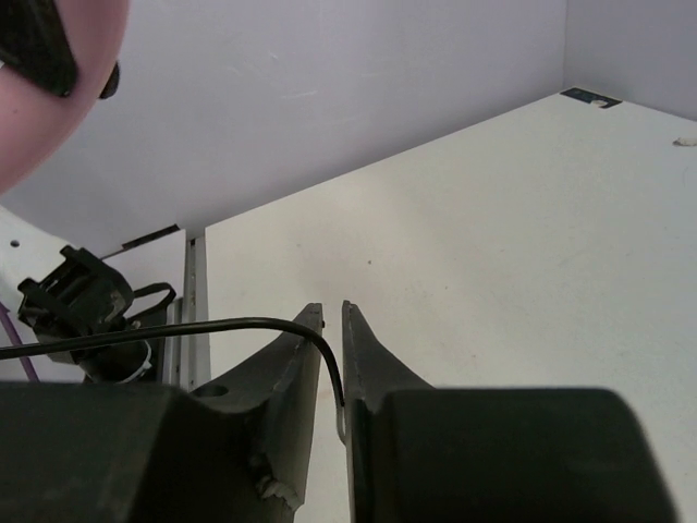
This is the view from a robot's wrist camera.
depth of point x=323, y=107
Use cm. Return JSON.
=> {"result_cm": 68.3}
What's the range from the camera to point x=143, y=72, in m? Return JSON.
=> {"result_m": 0.584}
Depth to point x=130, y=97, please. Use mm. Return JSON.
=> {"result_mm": 595}
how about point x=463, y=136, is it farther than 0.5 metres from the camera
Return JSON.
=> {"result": true}
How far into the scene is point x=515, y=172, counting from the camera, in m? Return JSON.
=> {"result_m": 0.594}
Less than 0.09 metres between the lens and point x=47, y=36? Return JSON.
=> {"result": false}
